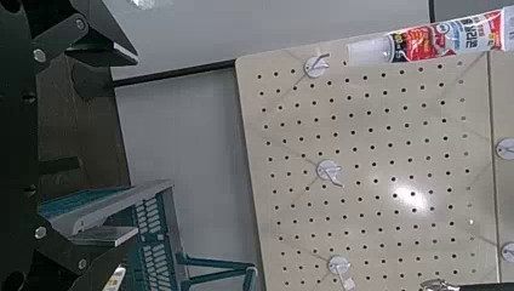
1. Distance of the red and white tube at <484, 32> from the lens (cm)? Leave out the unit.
31.8
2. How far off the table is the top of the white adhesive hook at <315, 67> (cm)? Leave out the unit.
3.7
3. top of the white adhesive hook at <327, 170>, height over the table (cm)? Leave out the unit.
3.4
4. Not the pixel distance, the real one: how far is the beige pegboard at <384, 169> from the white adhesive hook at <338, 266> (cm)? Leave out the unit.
18.9
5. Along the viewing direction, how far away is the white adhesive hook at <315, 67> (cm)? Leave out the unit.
44.0
